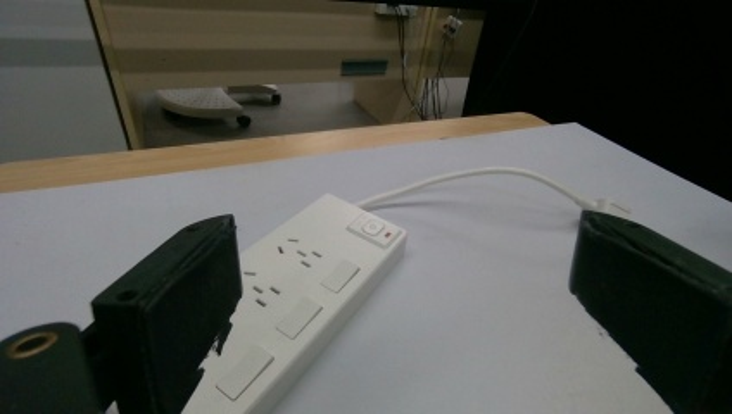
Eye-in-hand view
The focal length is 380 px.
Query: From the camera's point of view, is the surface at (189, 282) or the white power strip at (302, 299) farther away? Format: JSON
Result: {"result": "white power strip at (302, 299)"}
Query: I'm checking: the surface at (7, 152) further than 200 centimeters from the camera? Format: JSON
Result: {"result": false}
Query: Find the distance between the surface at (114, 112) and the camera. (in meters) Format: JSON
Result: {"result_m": 1.190}
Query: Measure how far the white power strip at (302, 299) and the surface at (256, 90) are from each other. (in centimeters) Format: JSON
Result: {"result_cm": 193.4}
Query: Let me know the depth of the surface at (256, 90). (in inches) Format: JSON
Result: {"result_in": 77.6}
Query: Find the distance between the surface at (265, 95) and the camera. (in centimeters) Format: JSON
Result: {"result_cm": 202.0}
